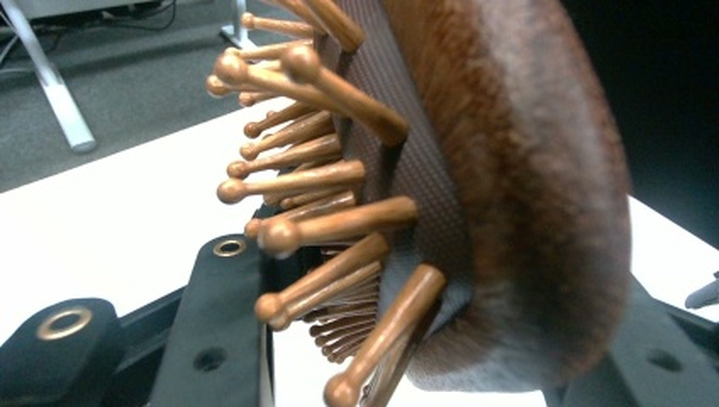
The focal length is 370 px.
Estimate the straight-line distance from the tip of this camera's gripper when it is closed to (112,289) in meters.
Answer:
0.246

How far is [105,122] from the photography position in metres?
1.238

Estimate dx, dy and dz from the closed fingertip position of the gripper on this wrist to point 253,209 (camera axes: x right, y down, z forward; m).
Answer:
(-0.103, 0.003, 0.212)

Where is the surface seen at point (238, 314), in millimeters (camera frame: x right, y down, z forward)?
(-21, 19, 64)

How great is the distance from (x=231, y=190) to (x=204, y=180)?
0.295 metres

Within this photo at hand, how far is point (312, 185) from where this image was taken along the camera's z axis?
2.93 inches

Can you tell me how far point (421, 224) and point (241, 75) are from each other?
0.129 ft

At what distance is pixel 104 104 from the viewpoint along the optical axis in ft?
4.233

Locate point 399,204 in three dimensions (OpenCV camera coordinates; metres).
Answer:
(0.007, 0.000, 0.065)

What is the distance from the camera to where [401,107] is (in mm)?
64

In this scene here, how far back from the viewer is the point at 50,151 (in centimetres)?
112.3

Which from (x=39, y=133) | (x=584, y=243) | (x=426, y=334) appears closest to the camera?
(x=584, y=243)

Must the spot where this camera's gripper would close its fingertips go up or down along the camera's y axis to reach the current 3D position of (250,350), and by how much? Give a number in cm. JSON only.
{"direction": "down", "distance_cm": 2.1}

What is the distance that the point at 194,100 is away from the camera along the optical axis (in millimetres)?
1382

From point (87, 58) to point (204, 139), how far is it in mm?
1476

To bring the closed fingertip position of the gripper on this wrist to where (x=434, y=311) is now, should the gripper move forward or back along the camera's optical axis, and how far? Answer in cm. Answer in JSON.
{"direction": "back", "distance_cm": 4.6}

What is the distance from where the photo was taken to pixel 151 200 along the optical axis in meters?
0.320

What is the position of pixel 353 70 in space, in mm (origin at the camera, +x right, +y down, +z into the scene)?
(-1, -27, 74)

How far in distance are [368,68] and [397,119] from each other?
14mm

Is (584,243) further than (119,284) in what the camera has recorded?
No

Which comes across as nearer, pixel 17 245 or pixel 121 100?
pixel 17 245

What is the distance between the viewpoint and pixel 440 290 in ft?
0.205

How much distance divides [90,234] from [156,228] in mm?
48

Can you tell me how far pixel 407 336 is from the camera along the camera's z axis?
6.4cm

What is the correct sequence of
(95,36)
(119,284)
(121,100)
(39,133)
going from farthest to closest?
(95,36), (121,100), (39,133), (119,284)

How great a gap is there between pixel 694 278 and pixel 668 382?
0.411 m
